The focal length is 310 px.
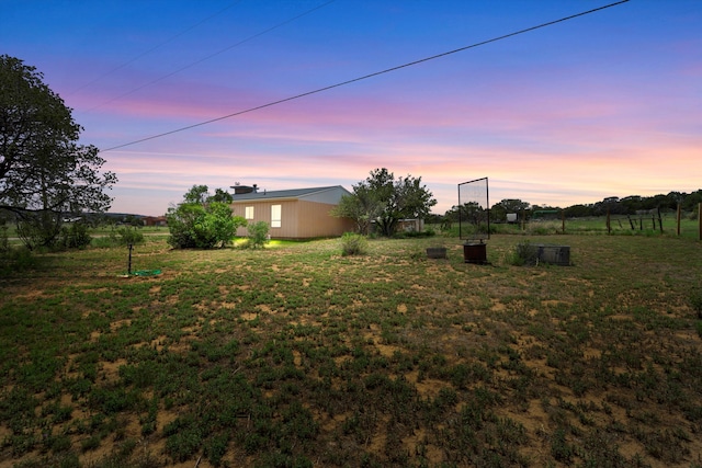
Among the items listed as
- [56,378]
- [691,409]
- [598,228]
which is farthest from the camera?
[598,228]

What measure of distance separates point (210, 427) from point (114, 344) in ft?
8.13

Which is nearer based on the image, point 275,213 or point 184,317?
point 184,317

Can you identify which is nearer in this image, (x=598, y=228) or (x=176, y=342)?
(x=176, y=342)

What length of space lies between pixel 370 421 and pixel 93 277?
848 centimetres

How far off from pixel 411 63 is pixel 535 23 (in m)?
2.44

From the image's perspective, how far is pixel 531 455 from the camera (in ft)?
6.84

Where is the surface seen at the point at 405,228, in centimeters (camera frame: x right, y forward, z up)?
(400, 2288, 40)

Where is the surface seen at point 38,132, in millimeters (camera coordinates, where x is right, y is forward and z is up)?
(-8083, 8039, 2642)

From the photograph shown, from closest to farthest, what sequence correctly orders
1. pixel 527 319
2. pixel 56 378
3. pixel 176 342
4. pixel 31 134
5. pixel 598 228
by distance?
pixel 56 378 < pixel 176 342 < pixel 527 319 < pixel 31 134 < pixel 598 228

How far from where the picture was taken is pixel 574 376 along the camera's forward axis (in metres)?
3.17

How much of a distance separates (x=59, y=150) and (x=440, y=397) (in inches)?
429

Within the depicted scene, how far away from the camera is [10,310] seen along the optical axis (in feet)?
16.9

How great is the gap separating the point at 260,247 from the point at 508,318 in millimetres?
11749

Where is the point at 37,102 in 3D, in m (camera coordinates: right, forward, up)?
(-7.83, 7.76, 3.29)

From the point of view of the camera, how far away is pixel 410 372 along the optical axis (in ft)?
10.9

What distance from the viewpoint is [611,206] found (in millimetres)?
43062

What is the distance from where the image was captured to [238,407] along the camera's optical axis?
262 centimetres

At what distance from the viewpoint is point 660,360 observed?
3.46m

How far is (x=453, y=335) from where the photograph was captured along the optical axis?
14.0 ft

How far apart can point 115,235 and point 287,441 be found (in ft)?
60.7

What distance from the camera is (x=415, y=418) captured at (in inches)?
98.7

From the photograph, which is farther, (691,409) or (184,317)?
(184,317)
